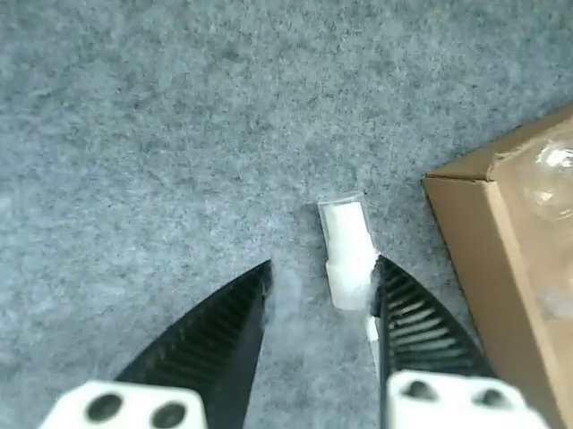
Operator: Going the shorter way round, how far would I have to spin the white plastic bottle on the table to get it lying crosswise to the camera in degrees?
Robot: 87
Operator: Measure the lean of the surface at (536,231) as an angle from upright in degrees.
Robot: 89
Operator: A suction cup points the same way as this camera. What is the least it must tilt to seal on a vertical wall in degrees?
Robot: 76
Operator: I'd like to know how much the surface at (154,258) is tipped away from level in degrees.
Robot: 0
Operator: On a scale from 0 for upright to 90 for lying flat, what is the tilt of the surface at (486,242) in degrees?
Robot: 2
